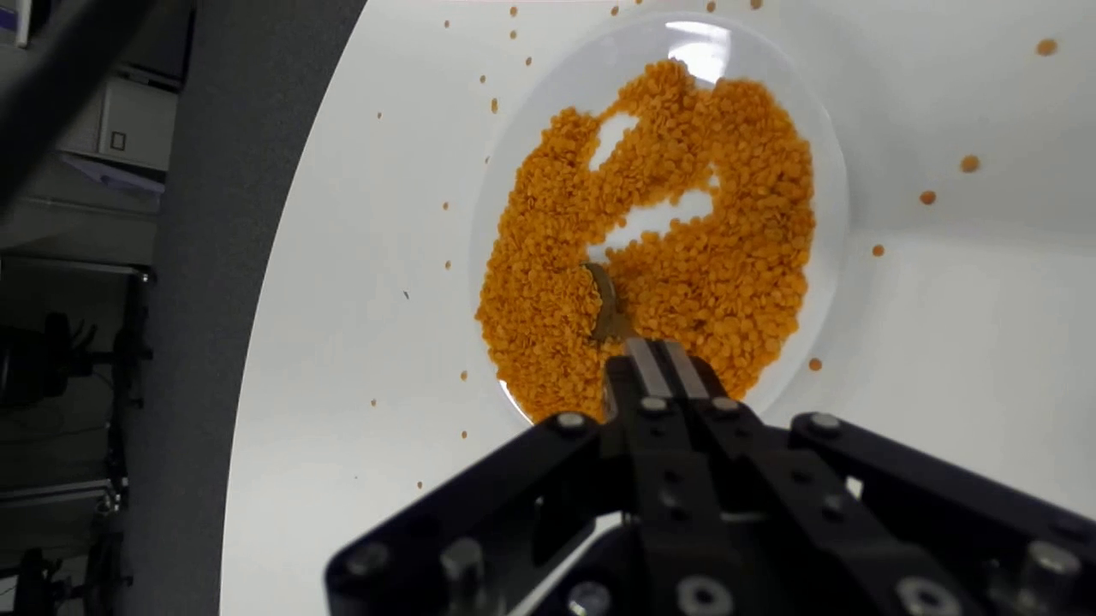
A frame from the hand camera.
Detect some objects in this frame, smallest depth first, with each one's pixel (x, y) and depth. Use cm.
orange lentil: [729, 284], 22.1 cm
white plate: [589, 79], 27.8 cm

